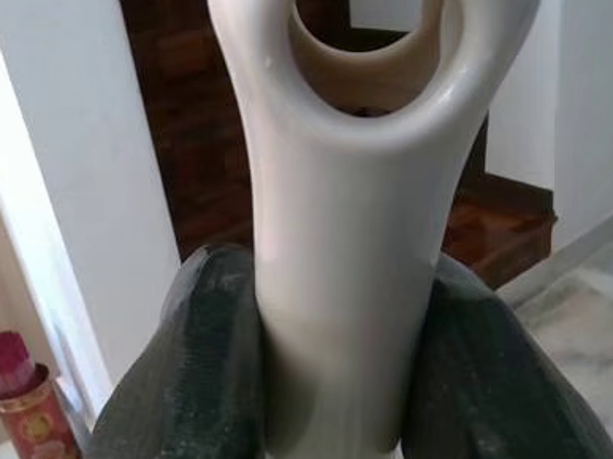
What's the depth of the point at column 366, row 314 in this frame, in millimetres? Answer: Maybe 69 millimetres.
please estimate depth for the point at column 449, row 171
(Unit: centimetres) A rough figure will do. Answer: About 6 centimetres from the camera.
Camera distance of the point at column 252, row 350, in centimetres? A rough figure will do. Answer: 7 centimetres from the camera.
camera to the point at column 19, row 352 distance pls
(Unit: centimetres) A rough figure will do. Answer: 99 centimetres from the camera.
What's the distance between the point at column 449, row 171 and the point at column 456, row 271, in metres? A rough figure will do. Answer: Estimated: 0.02 metres.
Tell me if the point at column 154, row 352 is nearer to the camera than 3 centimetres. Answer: no
